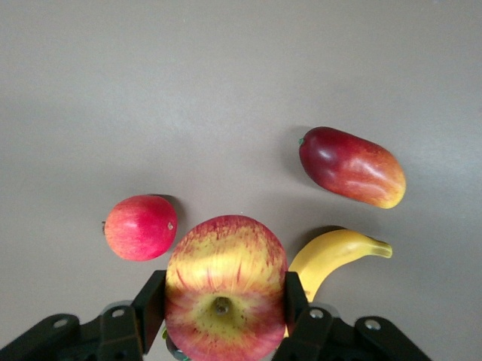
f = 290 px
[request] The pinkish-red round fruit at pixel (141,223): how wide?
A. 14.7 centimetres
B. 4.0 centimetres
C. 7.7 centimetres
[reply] C. 7.7 centimetres
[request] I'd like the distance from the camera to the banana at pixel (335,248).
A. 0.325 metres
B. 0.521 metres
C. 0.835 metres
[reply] A. 0.325 metres
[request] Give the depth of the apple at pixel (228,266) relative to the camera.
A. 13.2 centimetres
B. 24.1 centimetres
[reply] A. 13.2 centimetres
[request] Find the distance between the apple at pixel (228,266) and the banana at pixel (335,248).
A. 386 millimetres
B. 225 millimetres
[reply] B. 225 millimetres
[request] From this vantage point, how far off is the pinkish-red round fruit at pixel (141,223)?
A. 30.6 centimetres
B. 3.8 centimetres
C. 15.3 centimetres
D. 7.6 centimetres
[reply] A. 30.6 centimetres
